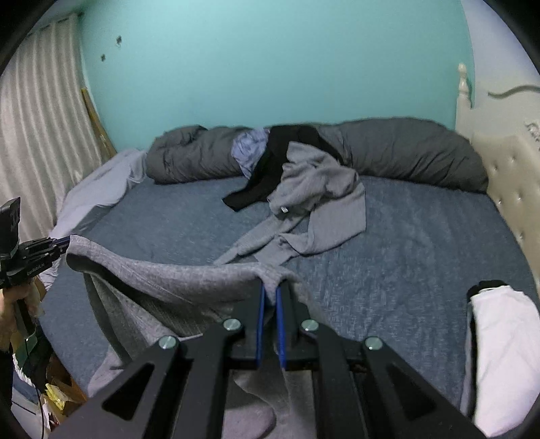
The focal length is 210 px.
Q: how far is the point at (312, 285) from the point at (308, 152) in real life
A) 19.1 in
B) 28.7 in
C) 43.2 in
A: A
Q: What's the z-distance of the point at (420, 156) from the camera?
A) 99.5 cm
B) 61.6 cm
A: B
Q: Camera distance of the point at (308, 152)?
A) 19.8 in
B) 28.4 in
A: B
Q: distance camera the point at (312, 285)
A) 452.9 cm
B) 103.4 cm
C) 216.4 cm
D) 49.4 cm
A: D
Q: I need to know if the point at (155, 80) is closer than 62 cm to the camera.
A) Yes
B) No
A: B
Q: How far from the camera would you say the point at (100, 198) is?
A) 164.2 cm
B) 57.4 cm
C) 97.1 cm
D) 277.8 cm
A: C
